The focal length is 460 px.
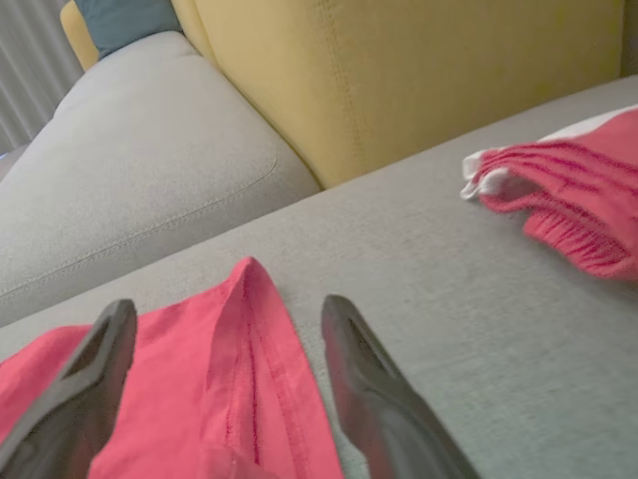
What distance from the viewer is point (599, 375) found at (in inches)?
6.90

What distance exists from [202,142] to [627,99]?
1.452 ft

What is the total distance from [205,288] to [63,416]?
0.217 metres

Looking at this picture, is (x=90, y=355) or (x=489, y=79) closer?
(x=90, y=355)

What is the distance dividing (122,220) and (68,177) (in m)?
0.213

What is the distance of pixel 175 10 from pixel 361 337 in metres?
2.604

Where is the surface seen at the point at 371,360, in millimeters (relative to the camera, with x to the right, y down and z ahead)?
(10, 23, 89)

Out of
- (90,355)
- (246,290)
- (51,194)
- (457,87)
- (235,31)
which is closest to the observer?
(90,355)

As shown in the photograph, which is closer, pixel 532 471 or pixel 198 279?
pixel 532 471

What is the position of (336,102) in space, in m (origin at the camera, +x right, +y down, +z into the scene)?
(0.015, -0.134, 0.479)

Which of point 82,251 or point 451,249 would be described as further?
point 82,251

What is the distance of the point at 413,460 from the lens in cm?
7.0

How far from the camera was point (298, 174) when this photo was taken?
0.564m

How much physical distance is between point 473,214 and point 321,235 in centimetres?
8.6

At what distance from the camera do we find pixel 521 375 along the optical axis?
180 mm

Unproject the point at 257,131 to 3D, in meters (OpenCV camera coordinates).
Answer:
(-0.085, -0.148, 0.642)

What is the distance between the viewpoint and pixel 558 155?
0.215 meters

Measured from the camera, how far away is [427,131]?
19.38 inches

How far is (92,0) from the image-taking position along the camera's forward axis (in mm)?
2296

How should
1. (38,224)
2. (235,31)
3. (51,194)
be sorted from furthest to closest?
(235,31)
(51,194)
(38,224)

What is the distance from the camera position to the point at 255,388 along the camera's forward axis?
196 millimetres

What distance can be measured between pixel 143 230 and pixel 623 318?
0.437m

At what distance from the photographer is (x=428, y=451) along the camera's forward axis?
0.232ft
